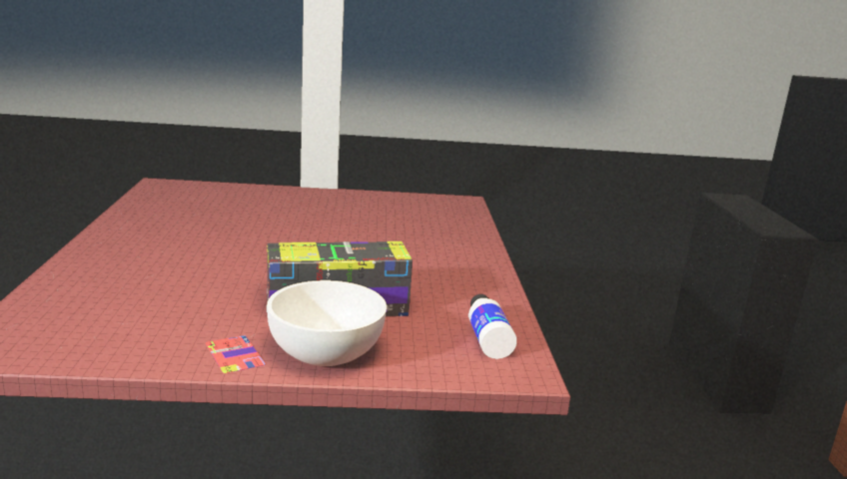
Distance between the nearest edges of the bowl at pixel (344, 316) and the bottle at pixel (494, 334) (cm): 13.3
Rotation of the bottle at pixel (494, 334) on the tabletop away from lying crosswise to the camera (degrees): 82
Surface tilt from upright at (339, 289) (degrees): 3
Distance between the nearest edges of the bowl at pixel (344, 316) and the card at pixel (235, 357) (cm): 2.9
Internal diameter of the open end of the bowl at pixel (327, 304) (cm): 14.2
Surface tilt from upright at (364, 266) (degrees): 3
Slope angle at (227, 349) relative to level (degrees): 0
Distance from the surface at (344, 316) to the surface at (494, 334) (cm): 21.0
